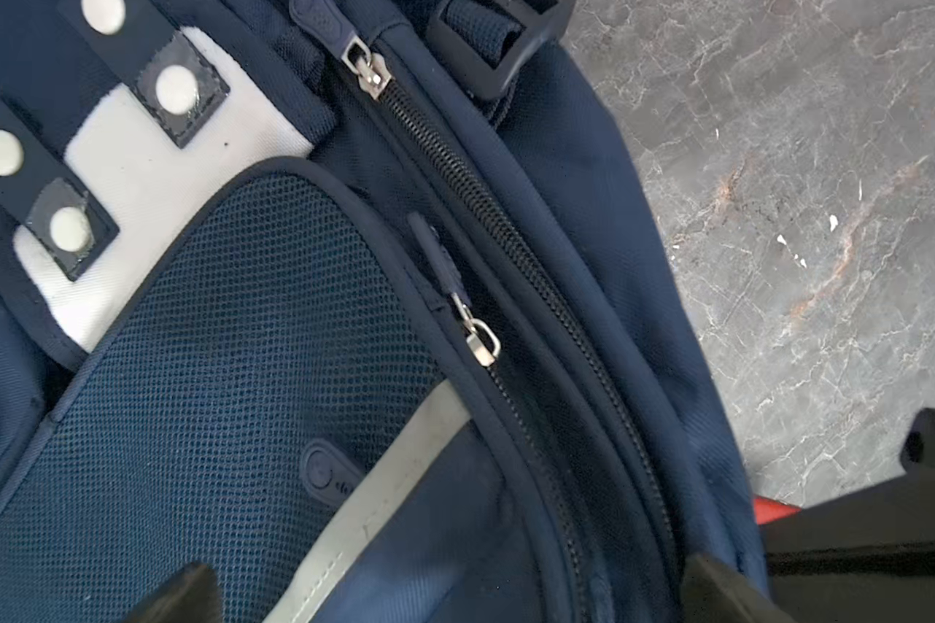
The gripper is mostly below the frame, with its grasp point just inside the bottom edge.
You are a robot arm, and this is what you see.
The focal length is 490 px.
Query: What would it take, sideways and vertically, for the arm to point at the backpack at <221, 282>? A rough figure will do.
Result: left by 0.07 metres / up by 0.03 metres
Query: How far in front of the tool tip does the backpack at <221, 282> sit along the tool axis, ignoring sideways offset? A rough figure will do.
Result: 0.07 metres
